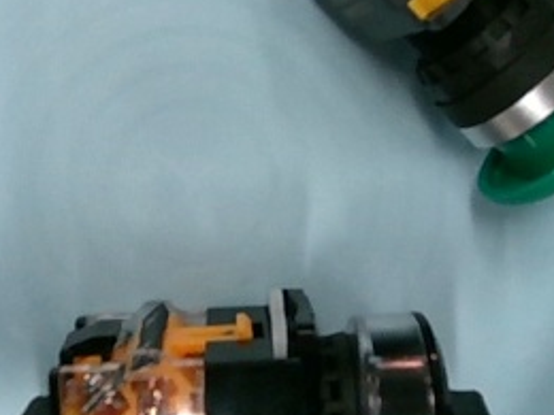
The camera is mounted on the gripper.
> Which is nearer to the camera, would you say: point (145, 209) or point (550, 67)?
point (550, 67)
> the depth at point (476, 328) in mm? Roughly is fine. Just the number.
176
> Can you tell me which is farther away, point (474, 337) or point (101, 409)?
point (474, 337)
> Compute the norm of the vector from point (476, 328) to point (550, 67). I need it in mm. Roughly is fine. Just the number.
62
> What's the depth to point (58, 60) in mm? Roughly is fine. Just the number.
156
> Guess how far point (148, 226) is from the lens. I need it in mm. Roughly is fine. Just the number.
164
